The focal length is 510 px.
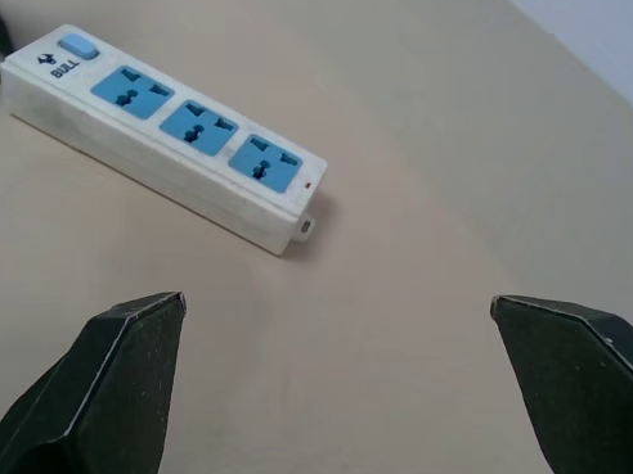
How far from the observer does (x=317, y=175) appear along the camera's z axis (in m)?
0.27

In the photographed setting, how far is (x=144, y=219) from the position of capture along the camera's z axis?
10.14 inches

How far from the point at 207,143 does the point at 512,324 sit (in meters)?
0.20

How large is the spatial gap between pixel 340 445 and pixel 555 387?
155mm

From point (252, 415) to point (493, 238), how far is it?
0.21 metres

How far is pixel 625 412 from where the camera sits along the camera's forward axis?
66 mm

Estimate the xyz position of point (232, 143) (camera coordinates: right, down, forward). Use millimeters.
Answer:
(-44, -49, 264)

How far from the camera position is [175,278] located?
0.803 feet

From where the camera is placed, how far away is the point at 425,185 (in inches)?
13.86

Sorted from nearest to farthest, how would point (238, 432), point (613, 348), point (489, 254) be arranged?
1. point (613, 348)
2. point (238, 432)
3. point (489, 254)

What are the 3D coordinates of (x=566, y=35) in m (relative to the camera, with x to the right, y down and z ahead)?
(0.270, -0.218, 0.561)

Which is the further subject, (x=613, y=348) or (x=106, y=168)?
(x=106, y=168)

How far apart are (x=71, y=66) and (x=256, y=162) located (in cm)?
10.6

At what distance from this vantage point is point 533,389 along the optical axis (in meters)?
0.09

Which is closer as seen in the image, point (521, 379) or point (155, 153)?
point (521, 379)

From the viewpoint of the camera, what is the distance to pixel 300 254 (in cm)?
27.8

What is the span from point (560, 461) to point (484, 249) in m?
0.27

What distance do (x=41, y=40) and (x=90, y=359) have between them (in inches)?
9.97

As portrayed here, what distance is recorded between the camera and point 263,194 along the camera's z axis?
250 millimetres

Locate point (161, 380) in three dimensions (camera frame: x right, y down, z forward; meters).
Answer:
(-0.027, 0.025, 0.087)

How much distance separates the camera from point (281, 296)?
0.26 m

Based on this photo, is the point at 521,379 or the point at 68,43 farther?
the point at 68,43

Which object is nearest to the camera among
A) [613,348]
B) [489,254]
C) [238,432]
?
[613,348]
